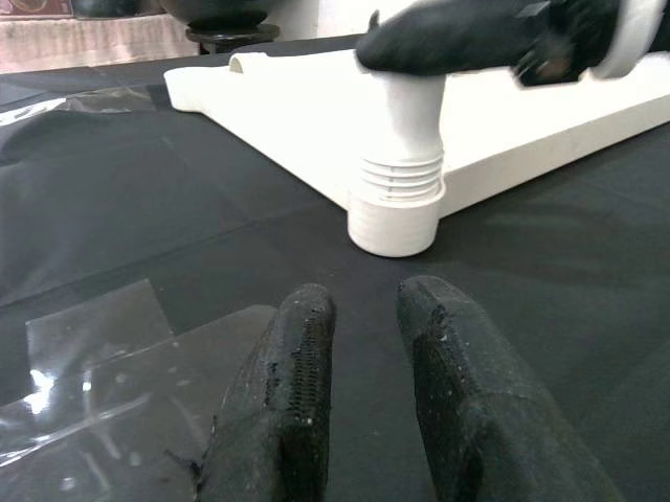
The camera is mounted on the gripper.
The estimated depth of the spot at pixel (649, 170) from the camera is 35.7 cm.
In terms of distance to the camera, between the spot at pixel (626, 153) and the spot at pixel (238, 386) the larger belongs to the spot at pixel (626, 153).
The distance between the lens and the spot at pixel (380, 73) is 18.7 cm.
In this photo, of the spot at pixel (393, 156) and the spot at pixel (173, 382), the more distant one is the spot at pixel (393, 156).
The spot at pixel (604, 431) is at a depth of 16.8 cm.
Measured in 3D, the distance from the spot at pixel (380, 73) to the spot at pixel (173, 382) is 15.8 cm.
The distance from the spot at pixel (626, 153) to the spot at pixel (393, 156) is 30.0 cm.
